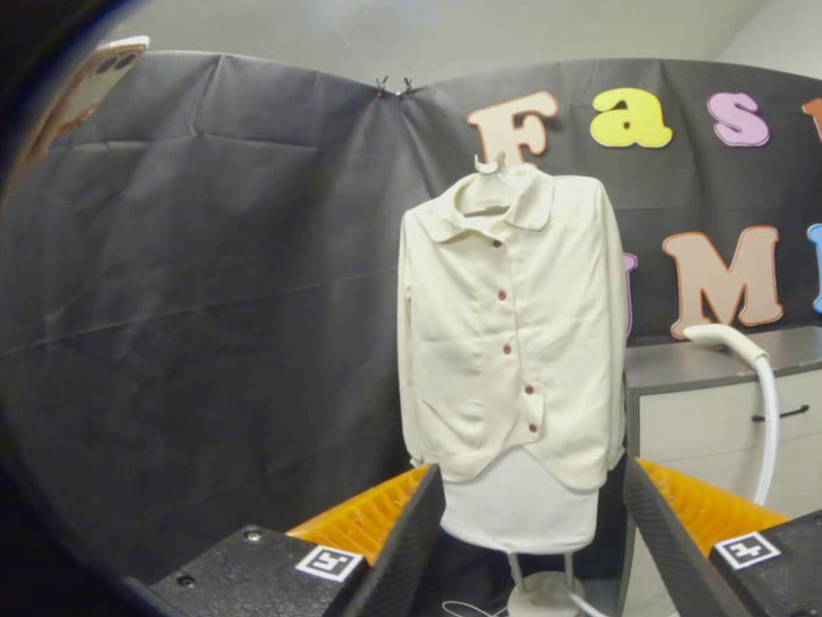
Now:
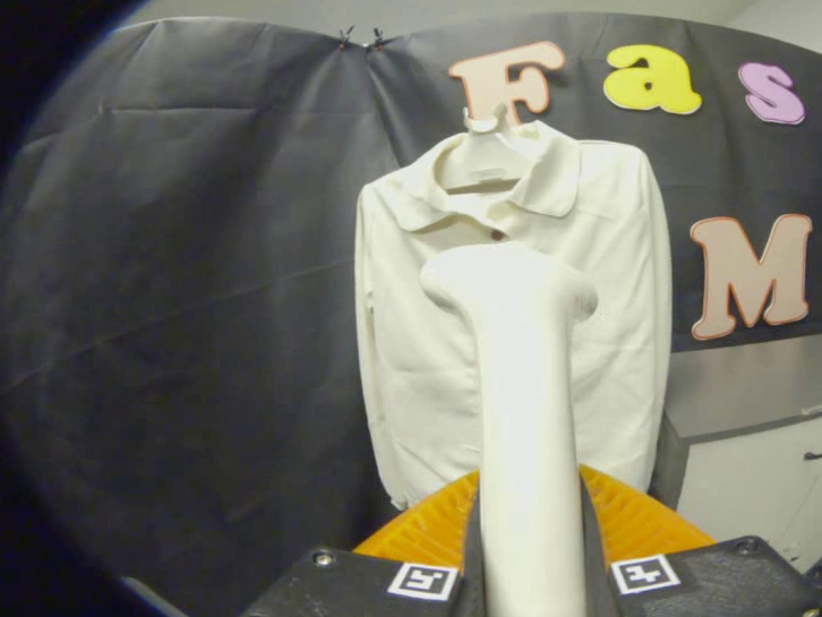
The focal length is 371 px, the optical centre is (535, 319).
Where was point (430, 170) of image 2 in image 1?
[452, 200]
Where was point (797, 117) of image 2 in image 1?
[762, 138]
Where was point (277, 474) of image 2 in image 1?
[318, 430]
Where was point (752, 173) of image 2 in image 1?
[720, 193]
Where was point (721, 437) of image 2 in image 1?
[665, 389]
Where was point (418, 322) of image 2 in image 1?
[441, 304]
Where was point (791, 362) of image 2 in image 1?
hidden
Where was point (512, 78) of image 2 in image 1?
[517, 125]
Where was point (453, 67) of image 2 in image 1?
[470, 116]
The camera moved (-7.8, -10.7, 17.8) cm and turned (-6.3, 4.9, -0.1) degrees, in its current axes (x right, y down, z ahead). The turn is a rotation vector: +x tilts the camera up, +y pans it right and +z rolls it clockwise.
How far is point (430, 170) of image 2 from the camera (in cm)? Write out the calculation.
In image 1: (452, 200)
Lens distortion: too large to triangulate
Estimated depth ≈ 43.0 cm
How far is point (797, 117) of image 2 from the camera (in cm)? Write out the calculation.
In image 1: (762, 138)
Lens distortion: too large to triangulate
Estimated depth ≈ 67.1 cm
